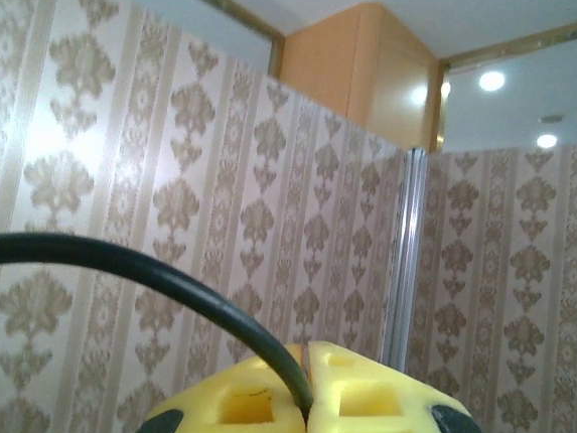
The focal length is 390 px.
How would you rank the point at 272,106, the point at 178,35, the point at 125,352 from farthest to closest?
the point at 272,106, the point at 178,35, the point at 125,352

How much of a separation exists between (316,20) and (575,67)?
55.82 inches

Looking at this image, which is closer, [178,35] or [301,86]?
[178,35]

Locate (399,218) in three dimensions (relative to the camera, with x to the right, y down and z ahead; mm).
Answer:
(257, 4, 904)

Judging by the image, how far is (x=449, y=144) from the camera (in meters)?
2.441

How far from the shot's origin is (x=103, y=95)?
46.2 cm

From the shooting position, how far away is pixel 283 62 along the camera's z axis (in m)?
2.443

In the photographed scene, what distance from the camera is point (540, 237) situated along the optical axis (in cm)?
72.0

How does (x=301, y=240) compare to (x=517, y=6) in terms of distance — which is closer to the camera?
(x=301, y=240)

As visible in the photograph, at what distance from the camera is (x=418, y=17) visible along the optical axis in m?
2.114

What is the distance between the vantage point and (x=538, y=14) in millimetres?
1959

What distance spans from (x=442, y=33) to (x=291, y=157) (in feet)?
6.559

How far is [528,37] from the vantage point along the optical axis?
83.93 inches

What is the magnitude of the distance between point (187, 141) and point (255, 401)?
0.503 metres

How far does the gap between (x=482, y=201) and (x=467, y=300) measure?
208 mm

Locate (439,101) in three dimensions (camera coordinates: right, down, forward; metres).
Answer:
(0.957, -0.730, 2.453)

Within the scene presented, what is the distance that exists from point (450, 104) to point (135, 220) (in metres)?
2.440

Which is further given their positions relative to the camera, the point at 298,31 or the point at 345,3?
the point at 298,31

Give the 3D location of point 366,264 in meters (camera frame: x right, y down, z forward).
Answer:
(0.165, 0.102, 0.829)

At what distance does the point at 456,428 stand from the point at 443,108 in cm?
267.0

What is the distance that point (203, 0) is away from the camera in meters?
2.145

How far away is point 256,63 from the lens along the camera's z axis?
7.911 feet

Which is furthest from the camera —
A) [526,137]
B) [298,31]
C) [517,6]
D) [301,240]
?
[298,31]
